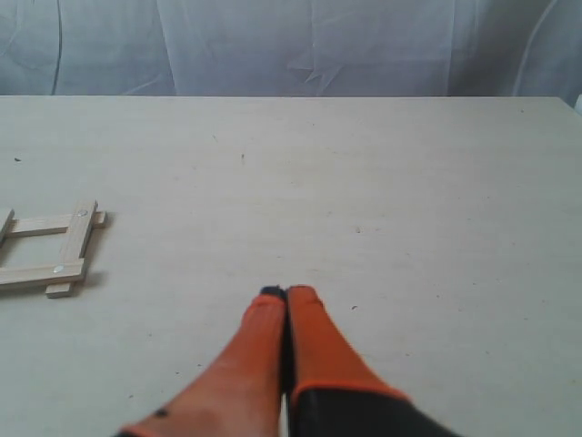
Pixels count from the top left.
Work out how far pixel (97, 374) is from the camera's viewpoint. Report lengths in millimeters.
Maybe 299 millimeters.
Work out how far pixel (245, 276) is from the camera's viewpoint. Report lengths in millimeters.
Maybe 369 millimeters.
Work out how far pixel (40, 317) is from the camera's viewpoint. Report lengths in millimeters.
Maybe 339 millimeters.
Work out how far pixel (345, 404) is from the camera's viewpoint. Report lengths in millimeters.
Maybe 67 millimeters.
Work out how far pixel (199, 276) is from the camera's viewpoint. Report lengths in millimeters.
Maybe 371 millimeters.
